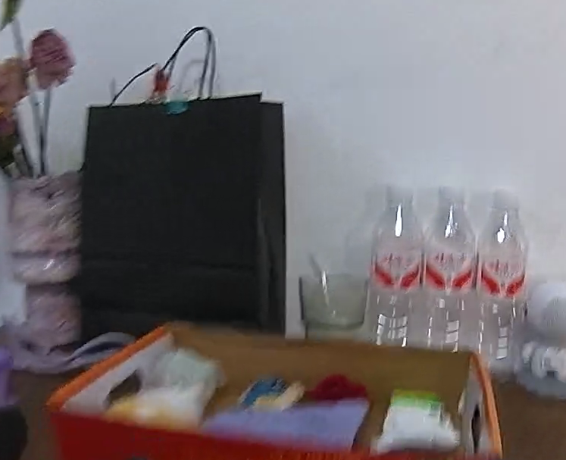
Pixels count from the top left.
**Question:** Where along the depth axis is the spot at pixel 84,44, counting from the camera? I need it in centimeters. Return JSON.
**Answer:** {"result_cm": 81.2}

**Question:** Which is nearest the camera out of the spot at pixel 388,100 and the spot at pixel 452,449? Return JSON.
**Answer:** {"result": "spot at pixel 452,449"}

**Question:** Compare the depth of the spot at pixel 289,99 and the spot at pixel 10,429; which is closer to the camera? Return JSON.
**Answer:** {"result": "spot at pixel 10,429"}

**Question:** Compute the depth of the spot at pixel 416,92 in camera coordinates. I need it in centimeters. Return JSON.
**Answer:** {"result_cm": 67.8}

